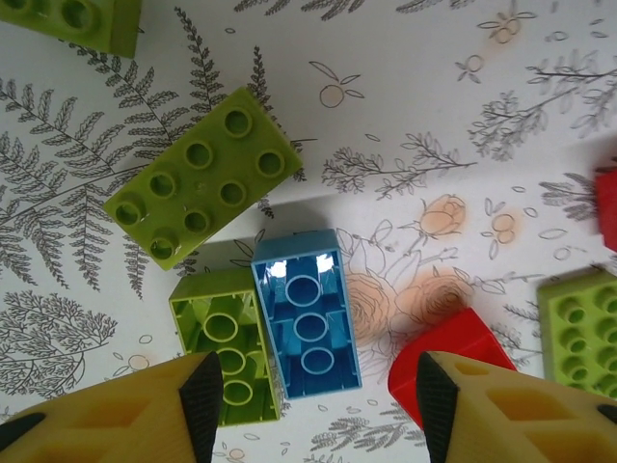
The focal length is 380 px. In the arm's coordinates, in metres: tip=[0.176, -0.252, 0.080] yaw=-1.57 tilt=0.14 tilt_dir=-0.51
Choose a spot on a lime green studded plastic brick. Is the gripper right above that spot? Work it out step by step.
Lime green studded plastic brick: pixel (234, 156)
Spot straight below the gripper: (308, 285)
Offset right in the picture ≈ -0.023 m
Offset up in the picture ≈ 0.047 m
Picture right, in the arm's axes = (cos(yaw), sin(yaw)) = (cos(-1.57), sin(-1.57)) = (0.001, -1.000)
Picture up, in the arm's axes = (-sin(yaw), cos(yaw)) = (1.000, 0.001)
Move = offset right · picture right + offset up · picture up = -0.023 · (0.001, -1.000) + 0.047 · (1.000, 0.001) = (0.047, 0.023) m
Target = tip + move = (0.176, -0.252) + (0.047, 0.023) = (0.223, -0.229) m
Distance to move = √(0.047² + 0.023²) = 0.052 m
Lined up (within 0.02 m)? 0.052 ≥ 0.02, so no
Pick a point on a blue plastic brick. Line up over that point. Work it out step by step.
Blue plastic brick: pixel (299, 275)
Spot straight below the gripper: (308, 285)
Offset right in the picture ≈ -0.003 m
Offset up in the picture ≈ 0.004 m
Picture right, in the arm's axes = (cos(yaw), sin(yaw)) = (cos(-1.57), sin(-1.57)) = (0.001, -1.000)
Picture up, in the arm's axes = (-sin(yaw), cos(yaw)) = (1.000, 0.001)
Move = offset right · picture right + offset up · picture up = -0.003 · (0.001, -1.000) + 0.004 · (1.000, 0.001) = (0.004, 0.003) m
Target = tip + move = (0.176, -0.252) + (0.004, 0.003) = (0.180, -0.249) m
Distance to move = √(0.004² + 0.003²) = 0.005 m
Lined up before the move (within 0.02 m)? 0.005 < 0.02, so yes
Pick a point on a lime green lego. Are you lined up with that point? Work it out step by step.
Lime green lego: pixel (99, 24)
Spot straight below the gripper: (308, 285)
Offset right in the picture ≈ -0.059 m
Offset up in the picture ≈ 0.086 m
Picture right, in the arm's axes = (cos(yaw), sin(yaw)) = (cos(-1.57), sin(-1.57)) = (0.001, -1.000)
Picture up, in the arm's axes = (-sin(yaw), cos(yaw)) = (1.000, 0.001)
Move = offset right · picture right + offset up · picture up = -0.059 · (0.001, -1.000) + 0.086 · (1.000, 0.001) = (0.086, 0.059) m
Target = tip + move = (0.176, -0.252) + (0.086, 0.059) = (0.262, -0.193) m
Distance to move = √(0.086² + 0.059²) = 0.104 m
Lined up (within 0.02 m)? 0.104 ≥ 0.02, so no
